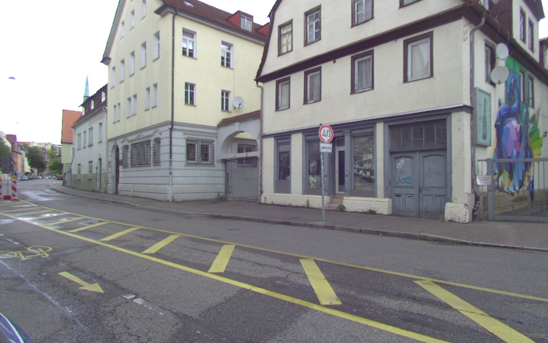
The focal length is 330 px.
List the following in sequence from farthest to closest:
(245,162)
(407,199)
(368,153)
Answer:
(245,162), (368,153), (407,199)

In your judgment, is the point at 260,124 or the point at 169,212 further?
the point at 260,124

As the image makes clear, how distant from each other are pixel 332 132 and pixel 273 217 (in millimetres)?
3816

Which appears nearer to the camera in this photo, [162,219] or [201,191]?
[162,219]

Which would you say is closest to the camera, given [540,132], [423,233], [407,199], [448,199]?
[423,233]

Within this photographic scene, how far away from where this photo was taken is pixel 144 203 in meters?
18.9

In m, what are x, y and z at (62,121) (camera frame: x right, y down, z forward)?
(-36.33, -8.32, 57.03)

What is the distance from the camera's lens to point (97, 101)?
3381 centimetres

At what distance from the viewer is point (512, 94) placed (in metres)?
13.8

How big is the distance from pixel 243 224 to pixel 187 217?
2905 millimetres

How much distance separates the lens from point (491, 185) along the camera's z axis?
1053 cm

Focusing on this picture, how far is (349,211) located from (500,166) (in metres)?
5.39

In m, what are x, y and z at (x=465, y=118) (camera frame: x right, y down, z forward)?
(6.09, -1.63, 10.39)

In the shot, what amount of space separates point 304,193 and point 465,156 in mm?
7019

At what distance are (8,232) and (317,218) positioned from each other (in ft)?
30.4

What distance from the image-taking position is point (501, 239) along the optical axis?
313 inches

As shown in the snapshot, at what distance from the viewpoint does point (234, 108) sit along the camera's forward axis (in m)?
21.9

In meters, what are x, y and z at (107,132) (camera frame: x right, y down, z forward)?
(-13.89, -3.19, 27.57)

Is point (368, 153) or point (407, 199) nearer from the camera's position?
point (407, 199)

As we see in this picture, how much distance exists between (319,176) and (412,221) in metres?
5.16

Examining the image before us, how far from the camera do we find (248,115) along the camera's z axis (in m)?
19.0

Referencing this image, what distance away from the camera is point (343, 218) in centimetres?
1145

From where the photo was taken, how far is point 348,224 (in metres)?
10.4
